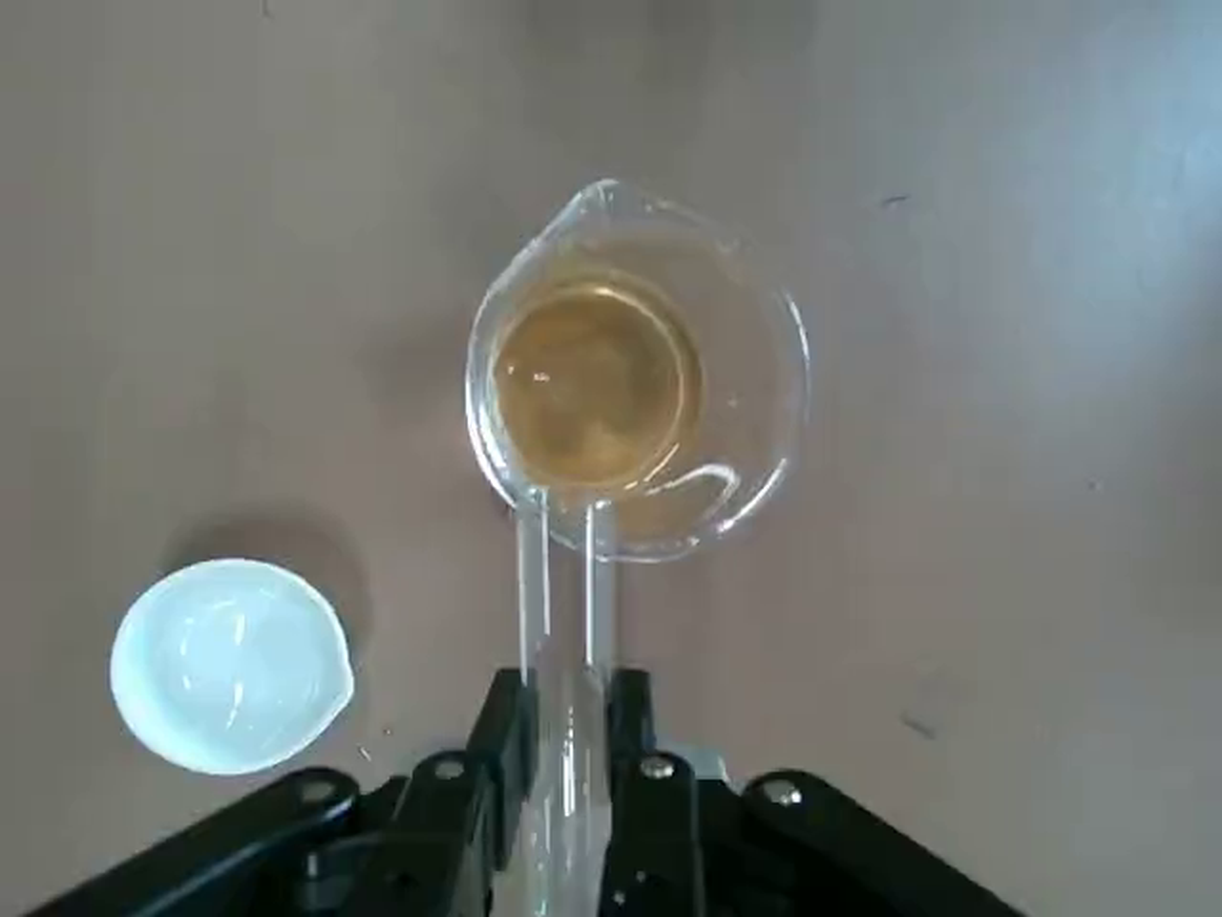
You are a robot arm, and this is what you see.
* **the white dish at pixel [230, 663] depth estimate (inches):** 9
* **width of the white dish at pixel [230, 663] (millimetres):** 67
